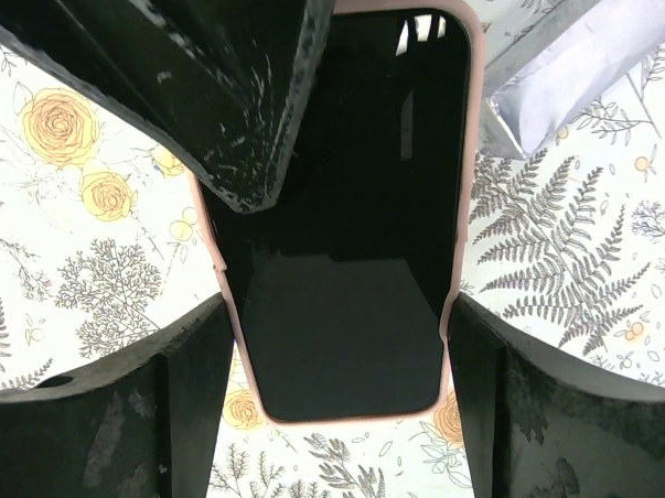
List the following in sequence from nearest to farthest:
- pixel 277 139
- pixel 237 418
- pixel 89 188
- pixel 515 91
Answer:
pixel 277 139 < pixel 515 91 < pixel 89 188 < pixel 237 418

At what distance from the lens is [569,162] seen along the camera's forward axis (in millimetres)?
251

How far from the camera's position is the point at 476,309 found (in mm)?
122

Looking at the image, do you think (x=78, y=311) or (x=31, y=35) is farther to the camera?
(x=78, y=311)

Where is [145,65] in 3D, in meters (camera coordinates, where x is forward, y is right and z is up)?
(0.079, -0.034, 0.033)

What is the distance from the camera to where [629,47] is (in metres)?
0.194

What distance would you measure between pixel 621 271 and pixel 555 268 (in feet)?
0.148

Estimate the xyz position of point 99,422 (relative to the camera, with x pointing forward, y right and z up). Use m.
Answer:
(0.067, -0.036, -0.027)

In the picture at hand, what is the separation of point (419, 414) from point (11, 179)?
237 millimetres

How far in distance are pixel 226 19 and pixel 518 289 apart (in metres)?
0.242

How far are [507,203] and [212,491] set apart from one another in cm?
25.6

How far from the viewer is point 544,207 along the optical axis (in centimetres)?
25.5

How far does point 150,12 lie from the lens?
70 mm

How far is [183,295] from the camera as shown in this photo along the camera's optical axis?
24.9 centimetres

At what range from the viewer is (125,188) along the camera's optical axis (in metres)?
0.236

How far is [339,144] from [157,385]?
6.8 cm

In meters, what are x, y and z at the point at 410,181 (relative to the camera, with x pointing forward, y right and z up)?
(0.113, 0.021, 0.018)

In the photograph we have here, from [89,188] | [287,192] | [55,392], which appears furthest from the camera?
[89,188]

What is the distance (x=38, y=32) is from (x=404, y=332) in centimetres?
12.0

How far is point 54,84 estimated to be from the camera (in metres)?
0.223

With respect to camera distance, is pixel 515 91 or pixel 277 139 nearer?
pixel 277 139

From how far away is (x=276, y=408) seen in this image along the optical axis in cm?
16.6

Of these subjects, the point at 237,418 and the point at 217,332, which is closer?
the point at 217,332
